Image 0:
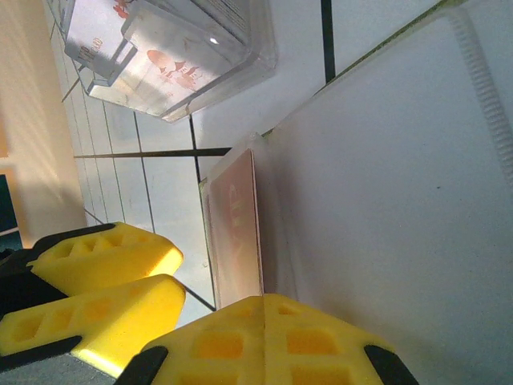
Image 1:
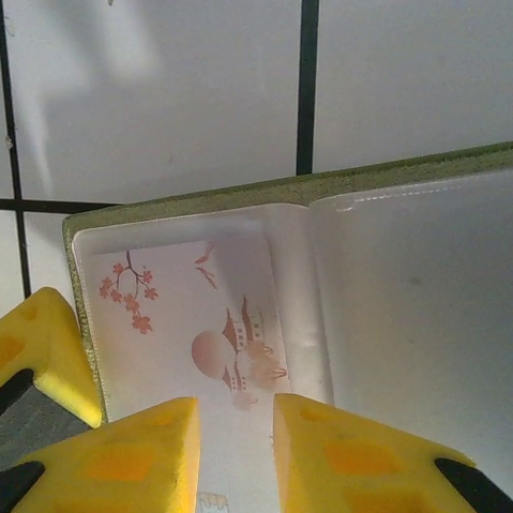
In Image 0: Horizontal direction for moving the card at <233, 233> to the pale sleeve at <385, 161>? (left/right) right
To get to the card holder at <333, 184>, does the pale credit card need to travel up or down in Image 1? up
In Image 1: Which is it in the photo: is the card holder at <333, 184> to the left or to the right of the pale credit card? right
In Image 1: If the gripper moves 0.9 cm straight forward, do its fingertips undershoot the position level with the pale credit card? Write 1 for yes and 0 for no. 1
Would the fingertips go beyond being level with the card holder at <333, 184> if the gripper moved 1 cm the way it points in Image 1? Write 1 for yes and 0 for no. 0
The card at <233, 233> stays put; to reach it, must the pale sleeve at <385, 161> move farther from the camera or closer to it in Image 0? farther
